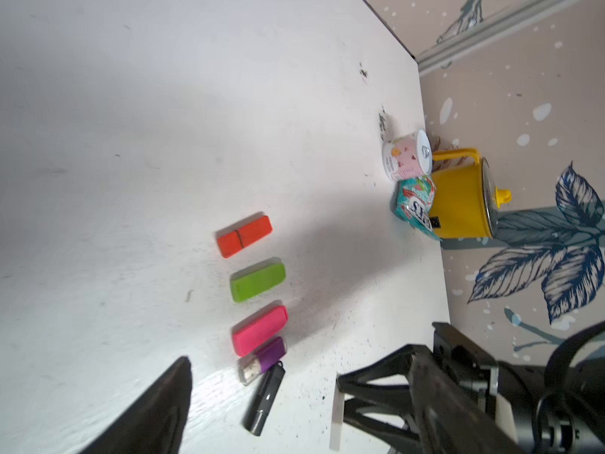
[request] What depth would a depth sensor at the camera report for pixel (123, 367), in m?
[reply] 0.156 m
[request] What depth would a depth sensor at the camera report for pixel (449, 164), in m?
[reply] 0.685 m
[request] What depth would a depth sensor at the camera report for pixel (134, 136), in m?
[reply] 0.170 m
